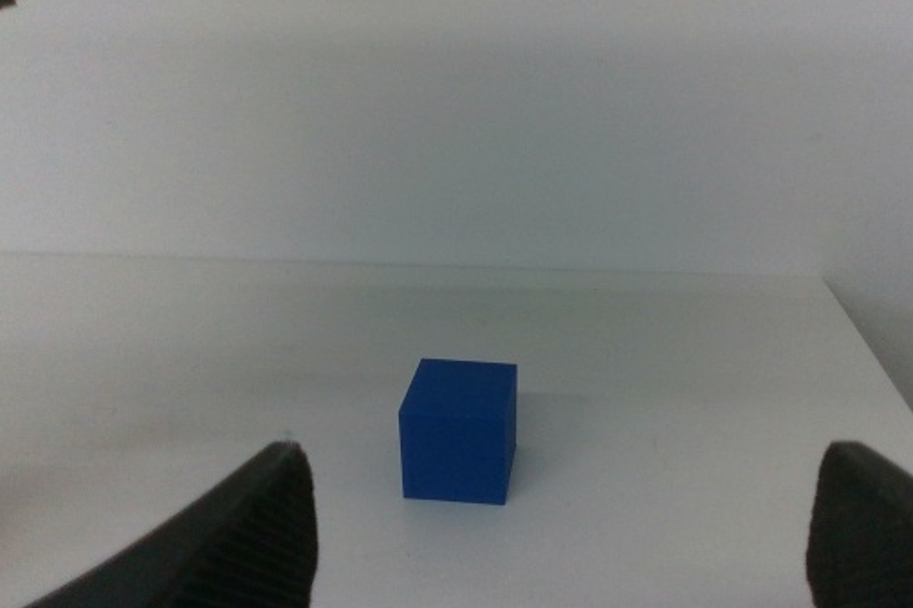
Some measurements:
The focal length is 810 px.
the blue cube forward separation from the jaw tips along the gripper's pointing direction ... 23.0 centimetres
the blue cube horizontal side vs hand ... Left
